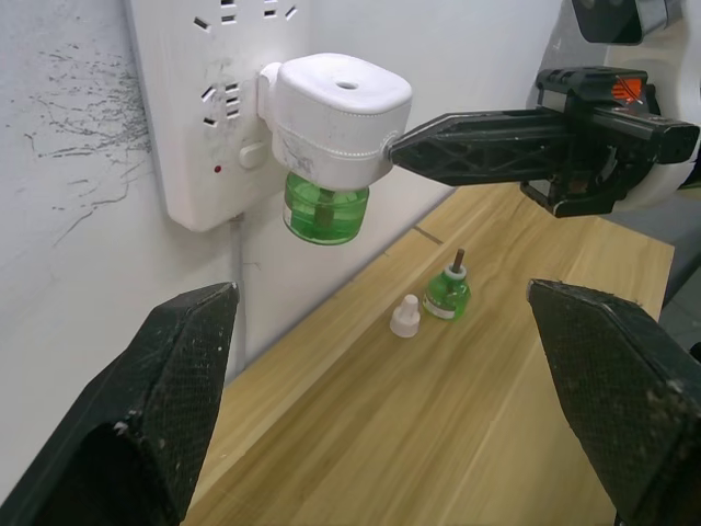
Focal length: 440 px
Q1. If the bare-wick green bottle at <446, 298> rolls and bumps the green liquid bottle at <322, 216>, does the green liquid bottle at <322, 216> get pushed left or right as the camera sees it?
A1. left

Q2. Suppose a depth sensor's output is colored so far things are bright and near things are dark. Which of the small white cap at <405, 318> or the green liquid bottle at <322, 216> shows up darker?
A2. the green liquid bottle

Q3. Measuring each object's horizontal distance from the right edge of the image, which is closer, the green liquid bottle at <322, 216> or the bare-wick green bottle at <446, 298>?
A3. the bare-wick green bottle

